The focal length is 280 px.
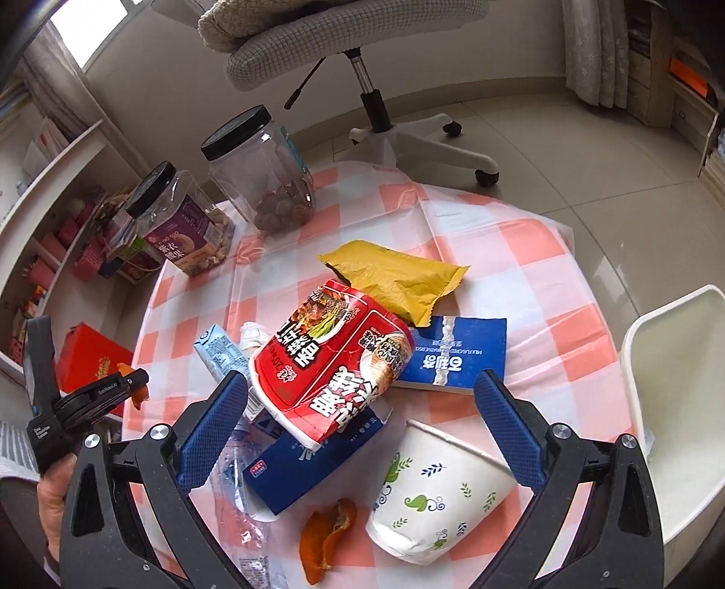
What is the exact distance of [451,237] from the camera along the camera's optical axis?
259 mm

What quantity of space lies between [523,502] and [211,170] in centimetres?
43.7

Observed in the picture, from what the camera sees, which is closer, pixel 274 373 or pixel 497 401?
pixel 497 401

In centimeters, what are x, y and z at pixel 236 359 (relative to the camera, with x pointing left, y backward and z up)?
(10.3, -20.9, -5.1)

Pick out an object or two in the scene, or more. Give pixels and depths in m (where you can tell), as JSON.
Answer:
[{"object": "office chair", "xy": [376, 113], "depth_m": 0.585}, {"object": "red noodle cup", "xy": [335, 363], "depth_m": 0.146}, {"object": "light blue carton", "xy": [220, 354], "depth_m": 0.215}, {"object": "yellow wrapper", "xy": [399, 277], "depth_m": 0.224}, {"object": "crushed clear bottle", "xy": [240, 499]}, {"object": "white paper cup", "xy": [435, 490], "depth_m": 0.122}]

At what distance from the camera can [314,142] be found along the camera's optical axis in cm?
108.1

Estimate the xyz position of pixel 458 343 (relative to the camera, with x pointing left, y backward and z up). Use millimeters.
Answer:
(-68, -188, -33)

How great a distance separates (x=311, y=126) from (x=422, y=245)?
1.046 metres

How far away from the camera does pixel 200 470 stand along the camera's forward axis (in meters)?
0.064

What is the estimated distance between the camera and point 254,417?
171mm

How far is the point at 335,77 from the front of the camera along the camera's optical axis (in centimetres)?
84.9

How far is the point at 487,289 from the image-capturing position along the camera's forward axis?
223 mm

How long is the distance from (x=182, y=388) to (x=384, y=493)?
0.922 feet

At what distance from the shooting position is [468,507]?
112 mm

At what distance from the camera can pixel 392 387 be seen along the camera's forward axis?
209mm

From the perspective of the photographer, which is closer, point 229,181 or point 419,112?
point 229,181

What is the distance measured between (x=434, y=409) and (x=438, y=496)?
7.7 cm

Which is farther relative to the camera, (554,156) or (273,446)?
(554,156)
